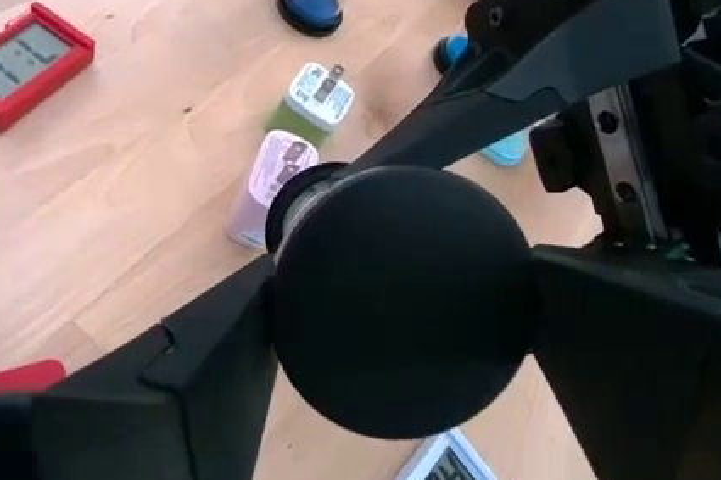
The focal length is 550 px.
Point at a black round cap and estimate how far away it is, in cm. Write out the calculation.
Location: (401, 306)
Edge pixels: (402, 167), (402, 438)
Size in the image = 438 - 167 = 271 px
Real size ≈ 4.5 cm
Distance = focal length · real size / size in the image = 550 · 4.5 / 271 = 9.1 cm
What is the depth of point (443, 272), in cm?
9.2
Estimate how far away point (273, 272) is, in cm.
9.5
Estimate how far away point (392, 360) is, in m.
0.091
